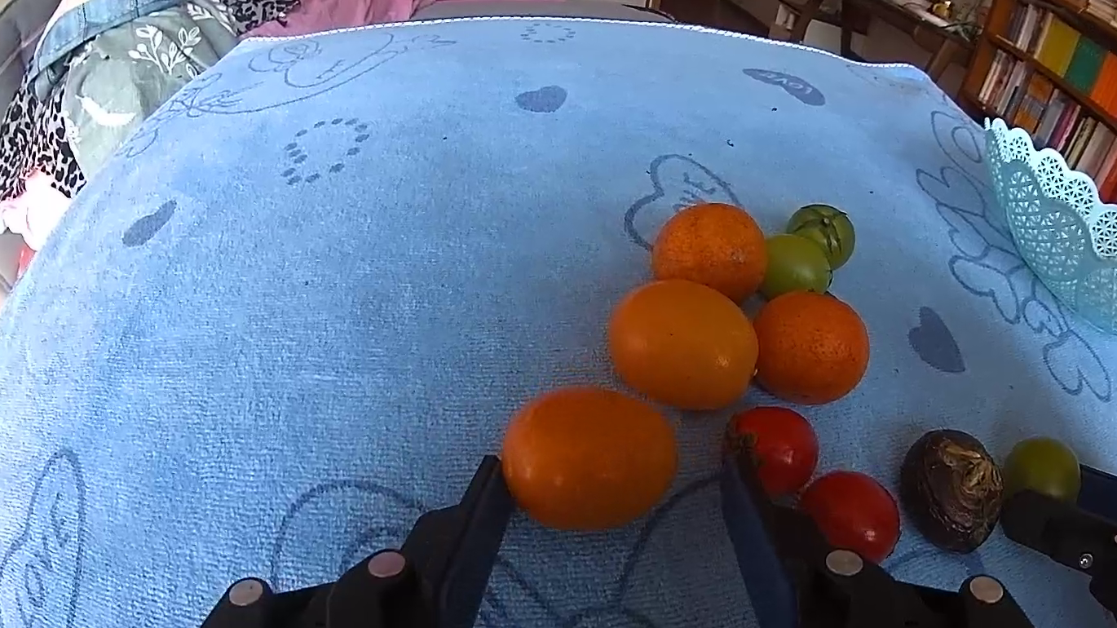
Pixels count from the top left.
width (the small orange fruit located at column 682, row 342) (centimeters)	4.2
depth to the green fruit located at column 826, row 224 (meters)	0.184
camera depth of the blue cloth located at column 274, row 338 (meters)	0.140
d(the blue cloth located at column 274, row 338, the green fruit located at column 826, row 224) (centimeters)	20.7
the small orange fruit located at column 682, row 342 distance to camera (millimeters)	131
